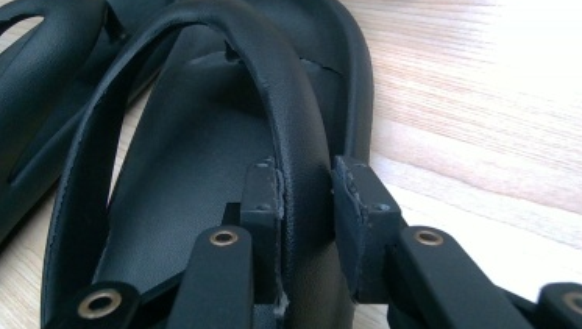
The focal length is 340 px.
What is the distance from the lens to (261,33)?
0.348 feet

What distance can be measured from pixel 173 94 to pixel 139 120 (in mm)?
26

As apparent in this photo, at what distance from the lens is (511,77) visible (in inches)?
6.38

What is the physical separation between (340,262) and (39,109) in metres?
0.16

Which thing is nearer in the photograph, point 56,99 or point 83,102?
point 56,99

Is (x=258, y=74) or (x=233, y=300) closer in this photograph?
(x=233, y=300)

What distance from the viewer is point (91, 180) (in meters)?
0.15

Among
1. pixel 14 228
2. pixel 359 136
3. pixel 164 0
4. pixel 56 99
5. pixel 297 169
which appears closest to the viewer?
pixel 297 169

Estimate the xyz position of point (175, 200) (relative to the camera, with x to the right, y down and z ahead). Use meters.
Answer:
(-0.056, 0.017, 0.162)

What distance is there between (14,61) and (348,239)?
0.555ft

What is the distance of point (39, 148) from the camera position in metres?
0.17

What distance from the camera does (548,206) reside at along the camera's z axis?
13.4 cm

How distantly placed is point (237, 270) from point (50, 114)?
0.507 feet

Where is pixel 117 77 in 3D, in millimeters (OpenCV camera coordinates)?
(-80, -41, 154)

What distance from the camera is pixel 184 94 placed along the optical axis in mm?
182

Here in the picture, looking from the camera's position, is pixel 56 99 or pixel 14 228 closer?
pixel 56 99

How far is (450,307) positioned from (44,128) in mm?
199

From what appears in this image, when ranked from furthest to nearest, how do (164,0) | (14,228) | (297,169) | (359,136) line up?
1. (164,0)
2. (14,228)
3. (359,136)
4. (297,169)

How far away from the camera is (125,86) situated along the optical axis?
0.16 meters

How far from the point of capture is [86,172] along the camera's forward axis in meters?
0.15

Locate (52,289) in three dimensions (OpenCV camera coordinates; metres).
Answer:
(-0.105, 0.055, 0.145)

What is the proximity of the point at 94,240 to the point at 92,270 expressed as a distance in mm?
15

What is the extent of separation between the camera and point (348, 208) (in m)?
0.08
